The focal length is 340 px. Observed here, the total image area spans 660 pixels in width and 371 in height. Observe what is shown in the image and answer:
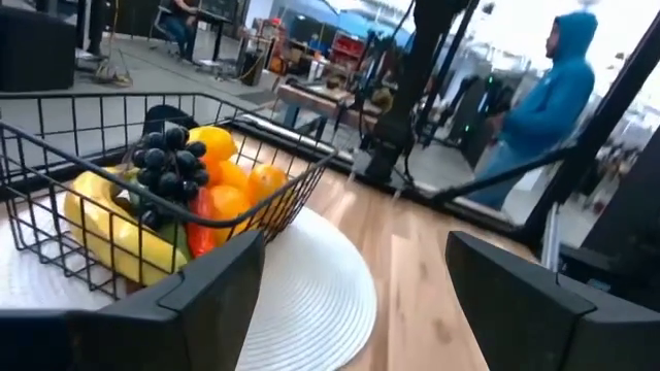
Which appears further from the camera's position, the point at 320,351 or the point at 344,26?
the point at 344,26

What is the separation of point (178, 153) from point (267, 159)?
1.212 feet

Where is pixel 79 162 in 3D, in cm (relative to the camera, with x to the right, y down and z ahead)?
(-16.1, -1.7, 21.1)

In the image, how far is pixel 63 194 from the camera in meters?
0.363

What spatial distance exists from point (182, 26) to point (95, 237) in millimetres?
5006

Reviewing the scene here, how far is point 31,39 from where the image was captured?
8.370 feet

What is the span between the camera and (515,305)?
0.074 meters

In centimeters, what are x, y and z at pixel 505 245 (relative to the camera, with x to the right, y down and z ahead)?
(36.5, 12.1, 70.0)

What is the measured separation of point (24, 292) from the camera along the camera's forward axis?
25.0 cm

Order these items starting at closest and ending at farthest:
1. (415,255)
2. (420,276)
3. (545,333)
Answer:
1. (545,333)
2. (420,276)
3. (415,255)

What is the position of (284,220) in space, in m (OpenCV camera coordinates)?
(-0.058, 0.038, 0.404)

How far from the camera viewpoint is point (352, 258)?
44.9 cm

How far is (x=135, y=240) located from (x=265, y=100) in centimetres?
431.6

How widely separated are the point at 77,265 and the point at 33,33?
332.9 centimetres

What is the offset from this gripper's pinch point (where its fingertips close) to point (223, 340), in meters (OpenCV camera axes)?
(-0.035, 0.015, -0.034)

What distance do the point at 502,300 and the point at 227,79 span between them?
510.0cm

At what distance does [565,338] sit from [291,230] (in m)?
0.414

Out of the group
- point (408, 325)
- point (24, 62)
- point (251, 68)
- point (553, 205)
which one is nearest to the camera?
point (408, 325)

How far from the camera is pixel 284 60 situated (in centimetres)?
434.1

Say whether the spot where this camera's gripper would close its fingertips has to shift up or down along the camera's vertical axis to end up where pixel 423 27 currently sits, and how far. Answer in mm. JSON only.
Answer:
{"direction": "up", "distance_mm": 318}

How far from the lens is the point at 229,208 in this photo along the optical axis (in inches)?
14.00

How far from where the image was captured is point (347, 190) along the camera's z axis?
0.682 m

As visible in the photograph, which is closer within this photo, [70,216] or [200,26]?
[70,216]

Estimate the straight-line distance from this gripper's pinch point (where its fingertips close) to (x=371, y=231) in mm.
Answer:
446

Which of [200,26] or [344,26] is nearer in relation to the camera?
[344,26]

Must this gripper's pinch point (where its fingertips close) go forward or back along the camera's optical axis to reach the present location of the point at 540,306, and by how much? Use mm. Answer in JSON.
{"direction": "back", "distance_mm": 43}

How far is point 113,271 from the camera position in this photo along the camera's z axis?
26.4 cm
